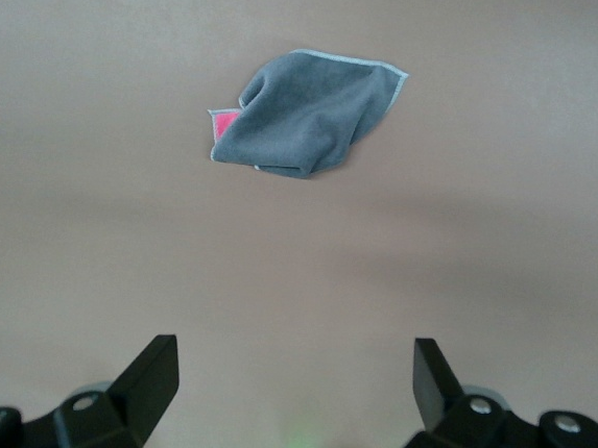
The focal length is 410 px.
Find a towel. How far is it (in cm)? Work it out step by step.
Position in the image: (310, 103)
Opposite edges: (294, 176), (315, 51)
Size in the image = √((315 - 294)² + (176 - 51)²) = 127 px
True size ≈ 16.2 cm
Distance from the camera = focal length · true size / size in the image = 410 · 16.2 / 127 = 52.3 cm
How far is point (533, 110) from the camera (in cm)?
51.9
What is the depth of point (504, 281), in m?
0.578
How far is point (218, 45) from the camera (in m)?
0.508
